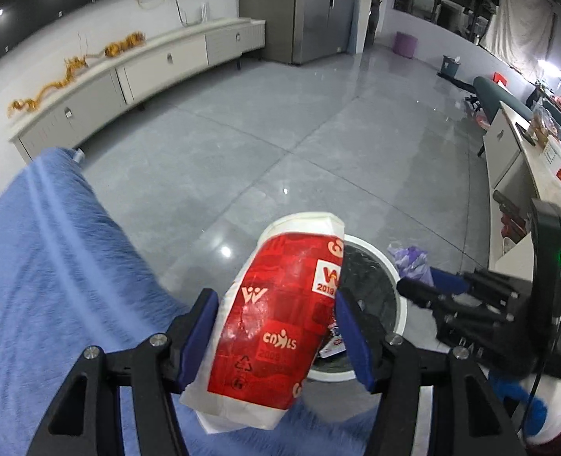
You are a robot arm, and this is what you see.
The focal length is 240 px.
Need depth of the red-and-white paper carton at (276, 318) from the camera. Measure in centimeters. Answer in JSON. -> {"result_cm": 10.3}
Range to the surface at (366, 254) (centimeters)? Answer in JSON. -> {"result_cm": 41.1}
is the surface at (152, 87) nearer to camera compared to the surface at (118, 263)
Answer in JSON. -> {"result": false}
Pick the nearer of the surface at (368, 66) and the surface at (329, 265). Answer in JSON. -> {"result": "surface at (329, 265)"}
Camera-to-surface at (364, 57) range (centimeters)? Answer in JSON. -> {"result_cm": 197.6}
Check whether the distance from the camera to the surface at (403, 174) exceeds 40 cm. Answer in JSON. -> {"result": true}
